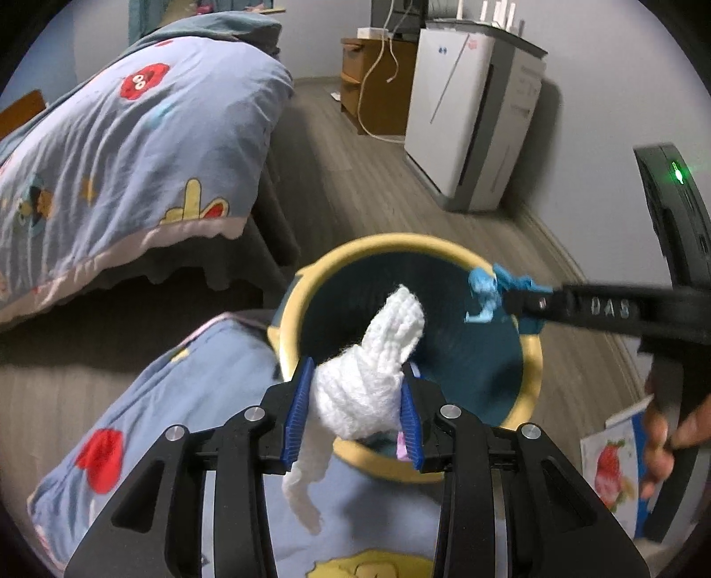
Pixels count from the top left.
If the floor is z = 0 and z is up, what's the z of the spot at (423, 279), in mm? 215 mm
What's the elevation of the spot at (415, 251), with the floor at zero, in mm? 254 mm
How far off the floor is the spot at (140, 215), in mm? 338 mm
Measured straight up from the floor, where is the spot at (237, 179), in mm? 354 mm
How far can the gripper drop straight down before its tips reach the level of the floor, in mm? 350 mm
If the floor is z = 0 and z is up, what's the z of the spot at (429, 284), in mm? 208 mm
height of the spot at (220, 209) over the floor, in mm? 338 mm
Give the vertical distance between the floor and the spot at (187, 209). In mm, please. 344 mm
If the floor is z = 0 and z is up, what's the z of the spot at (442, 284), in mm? 216 mm
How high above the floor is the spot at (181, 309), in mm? 0 mm
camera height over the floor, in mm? 476 mm
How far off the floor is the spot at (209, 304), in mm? 0 mm
